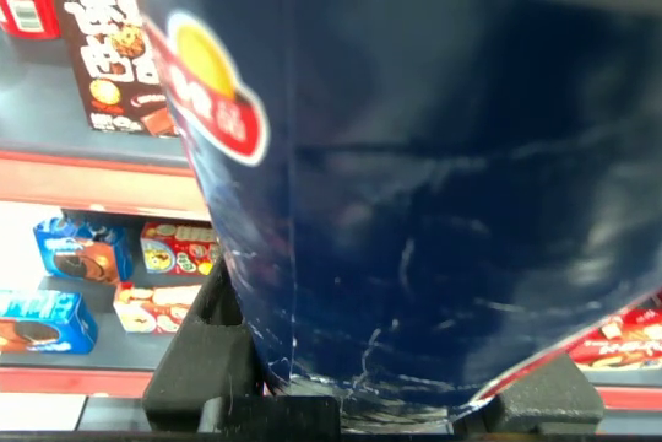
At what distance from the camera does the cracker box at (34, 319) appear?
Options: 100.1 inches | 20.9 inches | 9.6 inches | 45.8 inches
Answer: 20.9 inches
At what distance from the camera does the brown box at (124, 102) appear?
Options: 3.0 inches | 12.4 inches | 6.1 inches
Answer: 12.4 inches
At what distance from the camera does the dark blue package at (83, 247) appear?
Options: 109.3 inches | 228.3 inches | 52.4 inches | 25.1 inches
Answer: 25.1 inches
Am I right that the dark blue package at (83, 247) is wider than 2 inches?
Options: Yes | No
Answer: Yes
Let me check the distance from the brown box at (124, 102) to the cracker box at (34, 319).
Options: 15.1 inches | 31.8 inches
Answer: 15.1 inches
